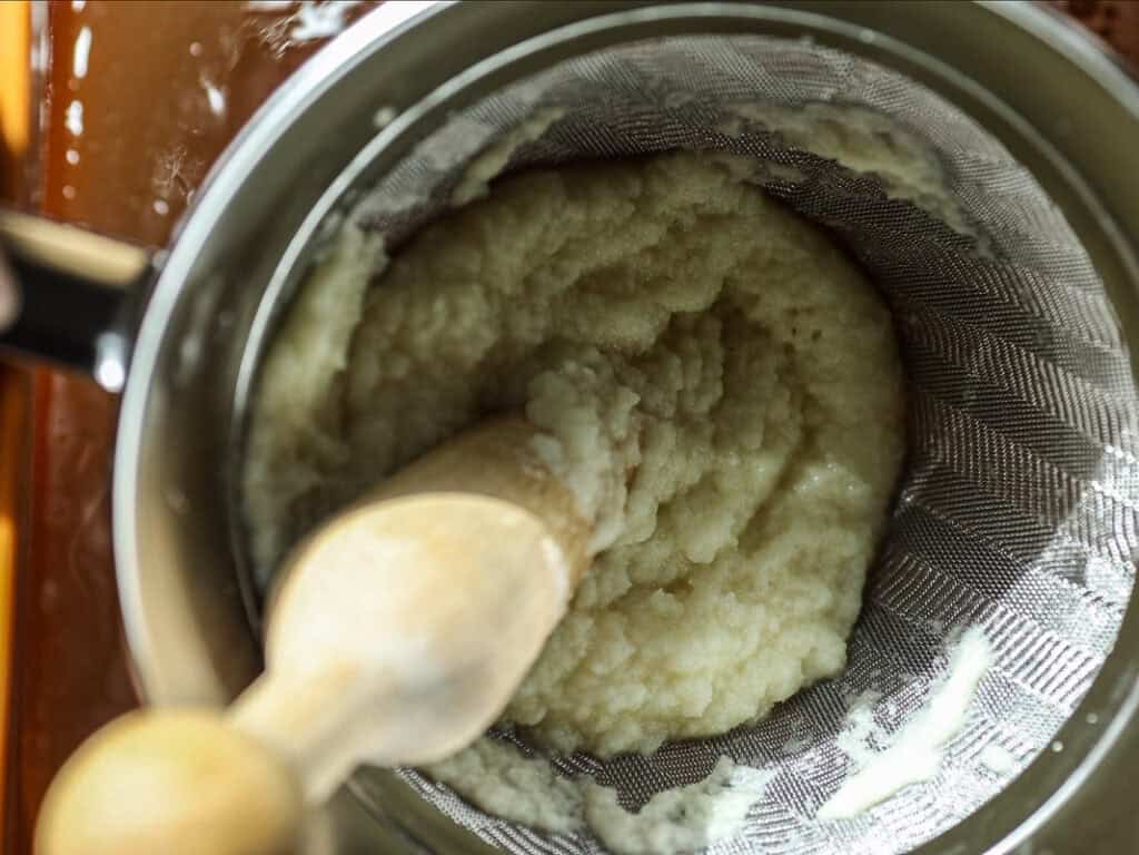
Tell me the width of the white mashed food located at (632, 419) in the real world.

Approximately 12.0cm

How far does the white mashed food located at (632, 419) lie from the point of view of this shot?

Approximately 31.6cm

